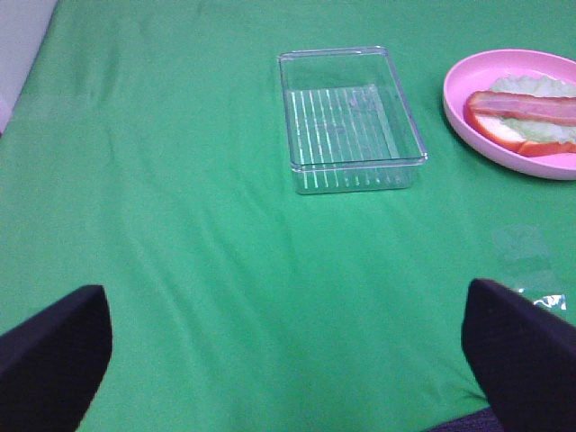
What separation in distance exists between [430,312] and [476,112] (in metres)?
0.248

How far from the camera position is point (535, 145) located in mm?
472

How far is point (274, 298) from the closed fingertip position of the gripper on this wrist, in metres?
0.274

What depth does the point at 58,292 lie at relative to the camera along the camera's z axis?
0.393 metres

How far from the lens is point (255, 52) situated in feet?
2.051

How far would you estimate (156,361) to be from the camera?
35.5 cm

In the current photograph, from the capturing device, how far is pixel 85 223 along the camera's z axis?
440 mm

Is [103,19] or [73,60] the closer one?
[73,60]

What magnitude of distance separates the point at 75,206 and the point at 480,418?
0.408m

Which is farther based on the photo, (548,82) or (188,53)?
(188,53)

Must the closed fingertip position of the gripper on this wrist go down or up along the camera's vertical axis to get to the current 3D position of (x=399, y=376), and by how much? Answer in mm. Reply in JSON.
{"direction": "down", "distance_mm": 108}

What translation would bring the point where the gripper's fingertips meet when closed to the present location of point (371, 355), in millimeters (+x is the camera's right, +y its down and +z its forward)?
(68, 95, 237)

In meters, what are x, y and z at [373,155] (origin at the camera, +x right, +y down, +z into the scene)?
(0.097, -0.046, 0.497)

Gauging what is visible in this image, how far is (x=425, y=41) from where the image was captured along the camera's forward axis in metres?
0.639

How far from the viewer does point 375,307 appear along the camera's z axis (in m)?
0.383

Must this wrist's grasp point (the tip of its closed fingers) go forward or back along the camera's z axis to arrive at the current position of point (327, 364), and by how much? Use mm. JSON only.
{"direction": "forward", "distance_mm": 232}

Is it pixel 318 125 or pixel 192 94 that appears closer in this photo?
pixel 318 125

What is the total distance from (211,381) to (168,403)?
3.5cm

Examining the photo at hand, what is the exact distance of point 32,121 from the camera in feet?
1.754

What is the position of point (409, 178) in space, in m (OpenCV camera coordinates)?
(0.128, -0.018, 0.460)

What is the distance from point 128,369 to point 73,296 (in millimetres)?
279

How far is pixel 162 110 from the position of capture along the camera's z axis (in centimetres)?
54.7

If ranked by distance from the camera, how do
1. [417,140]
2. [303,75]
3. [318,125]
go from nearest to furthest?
[417,140] < [318,125] < [303,75]

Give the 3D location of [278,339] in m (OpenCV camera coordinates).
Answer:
(-0.006, 0.118, 0.366)

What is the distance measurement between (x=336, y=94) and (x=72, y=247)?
34.9cm

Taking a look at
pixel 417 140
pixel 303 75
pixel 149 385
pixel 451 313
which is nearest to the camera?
pixel 149 385
